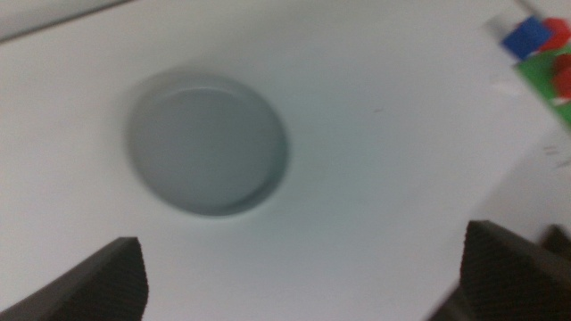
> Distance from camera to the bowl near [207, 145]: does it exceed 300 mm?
Yes.
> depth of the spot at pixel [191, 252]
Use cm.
42.9
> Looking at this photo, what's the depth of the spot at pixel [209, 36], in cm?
56.8
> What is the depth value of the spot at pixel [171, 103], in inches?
19.7
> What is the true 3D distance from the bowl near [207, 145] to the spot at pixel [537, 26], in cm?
59.3
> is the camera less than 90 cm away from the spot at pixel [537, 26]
Yes.
